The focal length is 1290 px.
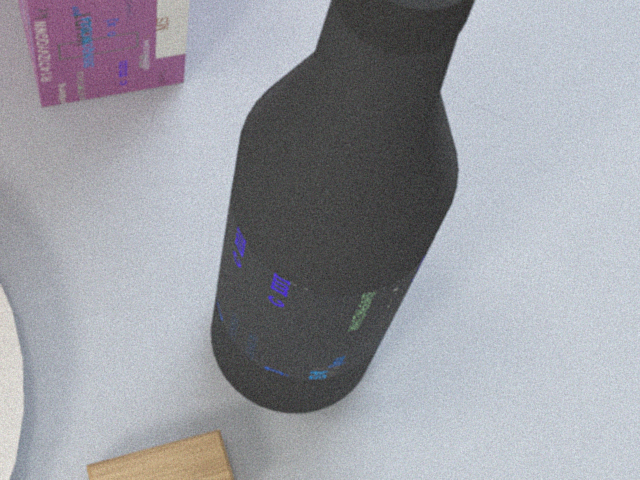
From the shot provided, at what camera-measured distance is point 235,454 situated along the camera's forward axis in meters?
0.450

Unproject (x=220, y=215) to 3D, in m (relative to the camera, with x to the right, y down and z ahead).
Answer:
(-0.038, -0.009, 0.486)

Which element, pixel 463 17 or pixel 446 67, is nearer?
pixel 463 17

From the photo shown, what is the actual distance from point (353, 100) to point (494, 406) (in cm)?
20.8

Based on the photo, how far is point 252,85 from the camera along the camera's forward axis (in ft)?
1.677

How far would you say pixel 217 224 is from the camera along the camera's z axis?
485 millimetres

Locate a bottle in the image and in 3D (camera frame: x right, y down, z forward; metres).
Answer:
[336,202], at (0.004, -0.009, 0.319)

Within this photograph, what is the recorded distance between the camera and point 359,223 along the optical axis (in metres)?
0.323

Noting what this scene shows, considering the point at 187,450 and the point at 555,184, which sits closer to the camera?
the point at 187,450

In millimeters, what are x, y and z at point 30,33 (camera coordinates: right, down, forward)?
(-103, -73, 458)

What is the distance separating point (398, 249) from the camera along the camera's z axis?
33.5 centimetres

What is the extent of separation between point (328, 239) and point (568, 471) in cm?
18.1

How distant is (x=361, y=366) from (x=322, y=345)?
0.148 feet

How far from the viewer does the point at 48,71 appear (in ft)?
1.550

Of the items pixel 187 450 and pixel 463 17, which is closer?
pixel 463 17

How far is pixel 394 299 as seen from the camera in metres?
0.377

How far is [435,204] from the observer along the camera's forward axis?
0.333 m

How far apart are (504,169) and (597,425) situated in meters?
0.107
